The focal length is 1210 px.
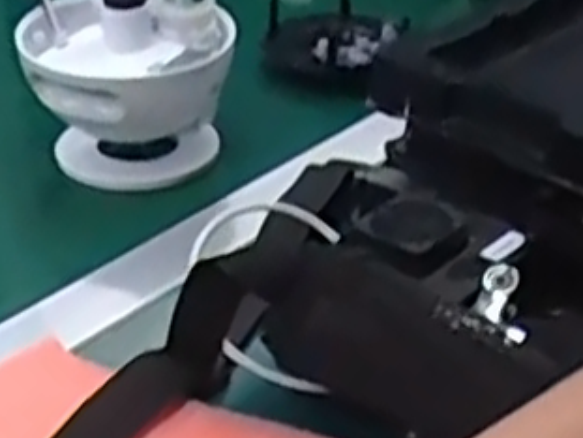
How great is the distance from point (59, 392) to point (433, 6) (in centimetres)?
58.1

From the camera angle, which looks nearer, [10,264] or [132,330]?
[132,330]

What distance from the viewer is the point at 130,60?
67.3 centimetres

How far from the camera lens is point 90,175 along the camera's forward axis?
2.322ft

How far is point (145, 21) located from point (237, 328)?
0.25 m

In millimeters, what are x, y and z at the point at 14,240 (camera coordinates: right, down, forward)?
(-255, 21, 1127)

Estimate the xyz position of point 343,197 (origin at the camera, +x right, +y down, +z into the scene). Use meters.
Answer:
(0.029, -0.012, 0.677)

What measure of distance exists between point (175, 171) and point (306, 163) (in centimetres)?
9.0

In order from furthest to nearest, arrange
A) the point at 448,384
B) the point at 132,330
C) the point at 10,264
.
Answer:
the point at 10,264
the point at 132,330
the point at 448,384

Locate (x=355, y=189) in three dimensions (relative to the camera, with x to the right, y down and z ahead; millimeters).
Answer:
(35, -16, 667)

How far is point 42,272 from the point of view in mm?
1131

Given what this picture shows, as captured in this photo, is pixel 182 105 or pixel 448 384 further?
pixel 182 105

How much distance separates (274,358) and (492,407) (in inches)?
4.00

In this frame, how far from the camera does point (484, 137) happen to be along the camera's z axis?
0.61 meters

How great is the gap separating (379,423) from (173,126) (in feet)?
0.93

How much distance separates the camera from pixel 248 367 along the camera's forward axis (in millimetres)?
509

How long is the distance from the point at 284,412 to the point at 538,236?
0.487ft

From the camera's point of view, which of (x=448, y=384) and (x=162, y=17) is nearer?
(x=448, y=384)

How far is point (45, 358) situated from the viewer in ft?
1.73

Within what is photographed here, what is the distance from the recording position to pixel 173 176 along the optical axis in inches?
28.25

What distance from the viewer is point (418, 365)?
45.7 centimetres

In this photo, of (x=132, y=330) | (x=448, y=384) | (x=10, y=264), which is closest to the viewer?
(x=448, y=384)

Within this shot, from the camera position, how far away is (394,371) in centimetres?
46.4
